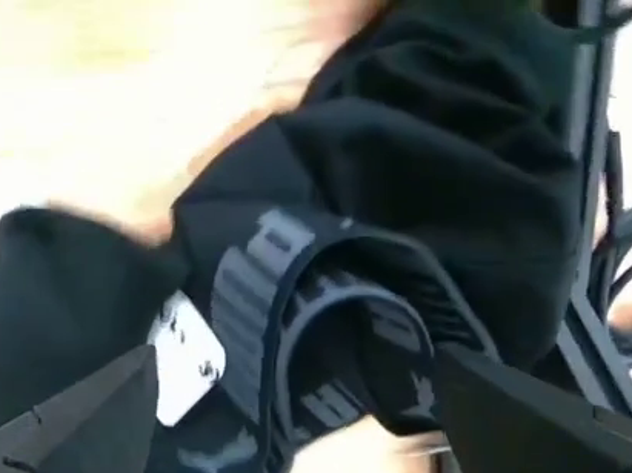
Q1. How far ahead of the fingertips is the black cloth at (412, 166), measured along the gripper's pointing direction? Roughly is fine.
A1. Only counting the approach direction, the black cloth at (412, 166) is forward of the fingertip plane by 78 millimetres.

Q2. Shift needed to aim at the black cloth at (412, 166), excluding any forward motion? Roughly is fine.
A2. For the TCP to aim directly at the black cloth at (412, 166), the required in-plane correction is 43 millimetres to the right and 32 millimetres up.

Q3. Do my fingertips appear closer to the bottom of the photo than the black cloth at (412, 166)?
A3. Yes.

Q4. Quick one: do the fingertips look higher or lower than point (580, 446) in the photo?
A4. The fingertips are higher in the photo.

